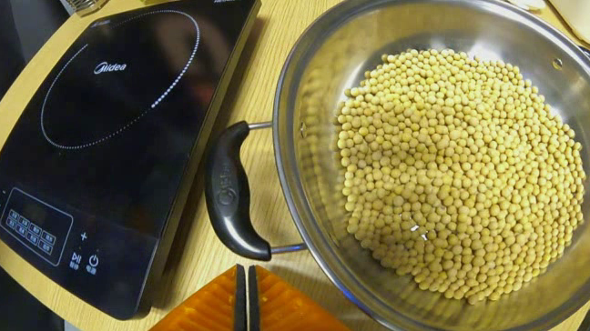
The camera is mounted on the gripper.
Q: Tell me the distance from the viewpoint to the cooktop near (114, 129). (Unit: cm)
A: approximately 18.6 cm
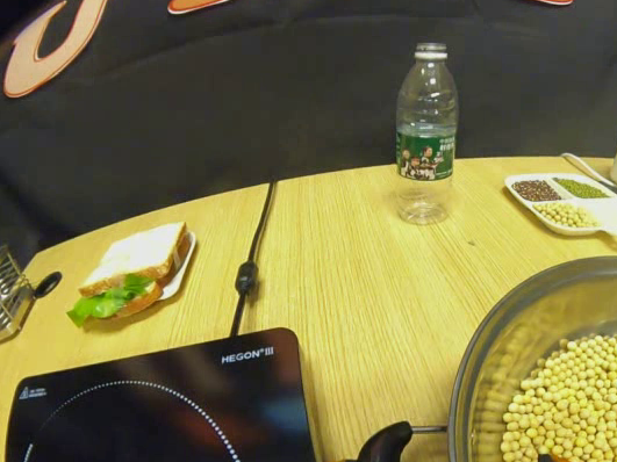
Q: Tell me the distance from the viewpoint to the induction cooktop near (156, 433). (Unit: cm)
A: approximately 18.1 cm
